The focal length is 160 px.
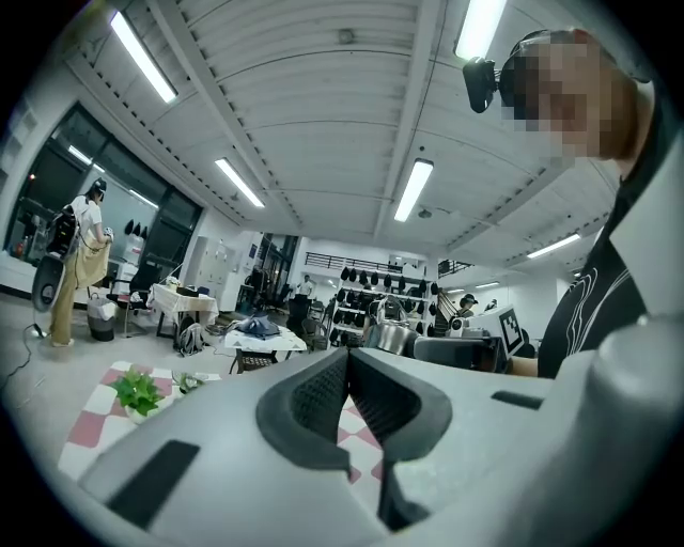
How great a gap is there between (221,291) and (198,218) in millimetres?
1782

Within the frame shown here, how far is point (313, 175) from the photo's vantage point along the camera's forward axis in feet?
7.29

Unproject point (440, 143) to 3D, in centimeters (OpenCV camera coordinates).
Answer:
(103.4, -136.7, 131.4)

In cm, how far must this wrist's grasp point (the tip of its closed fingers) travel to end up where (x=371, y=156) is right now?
220.2

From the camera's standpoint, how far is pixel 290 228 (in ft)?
12.95

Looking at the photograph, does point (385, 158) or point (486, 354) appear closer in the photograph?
point (486, 354)

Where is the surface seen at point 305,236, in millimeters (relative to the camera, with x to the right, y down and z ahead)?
(-1028, -892, 4105)

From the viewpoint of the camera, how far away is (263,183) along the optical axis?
86.95 inches

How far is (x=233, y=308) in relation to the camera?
11.986 feet

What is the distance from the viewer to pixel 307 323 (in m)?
2.89

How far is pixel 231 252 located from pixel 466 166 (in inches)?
184.68

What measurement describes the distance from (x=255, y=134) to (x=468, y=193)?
299.0 cm

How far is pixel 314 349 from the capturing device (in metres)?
2.91

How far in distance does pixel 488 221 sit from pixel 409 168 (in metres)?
1.67

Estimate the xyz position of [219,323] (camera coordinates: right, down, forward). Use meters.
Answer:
(-2.625, 1.108, 2.818)

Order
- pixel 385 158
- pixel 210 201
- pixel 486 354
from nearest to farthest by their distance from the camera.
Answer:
1. pixel 486 354
2. pixel 385 158
3. pixel 210 201

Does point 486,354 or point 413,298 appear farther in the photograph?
point 413,298

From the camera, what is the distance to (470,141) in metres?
1.15

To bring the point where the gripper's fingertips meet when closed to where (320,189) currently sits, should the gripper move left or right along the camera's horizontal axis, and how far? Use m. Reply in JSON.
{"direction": "left", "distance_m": 0.418}

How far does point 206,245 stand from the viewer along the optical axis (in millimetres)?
2693

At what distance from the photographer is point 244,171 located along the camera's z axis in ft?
7.16

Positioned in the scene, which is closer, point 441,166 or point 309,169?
point 441,166

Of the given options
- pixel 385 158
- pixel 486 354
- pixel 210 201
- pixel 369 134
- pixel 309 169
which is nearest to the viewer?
pixel 486 354

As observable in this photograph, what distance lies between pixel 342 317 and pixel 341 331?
0.26 meters

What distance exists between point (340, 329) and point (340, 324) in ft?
0.33

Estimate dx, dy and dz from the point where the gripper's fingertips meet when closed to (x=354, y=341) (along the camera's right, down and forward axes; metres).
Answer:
(0.174, 1.263, 2.744)

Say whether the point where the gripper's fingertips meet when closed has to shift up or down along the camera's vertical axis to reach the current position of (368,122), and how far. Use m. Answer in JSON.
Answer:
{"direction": "up", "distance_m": 1.559}
